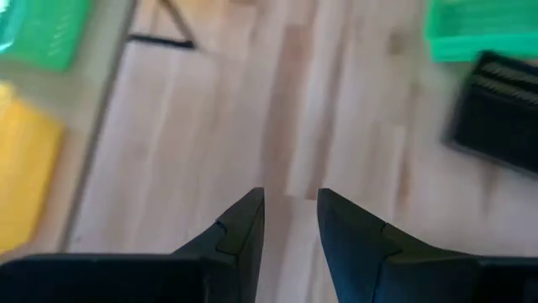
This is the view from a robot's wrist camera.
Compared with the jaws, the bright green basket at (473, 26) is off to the right.
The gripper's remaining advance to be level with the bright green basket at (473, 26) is 0.301 m.
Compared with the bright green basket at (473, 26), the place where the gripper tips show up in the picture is lower.
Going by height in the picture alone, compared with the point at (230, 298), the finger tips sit higher.
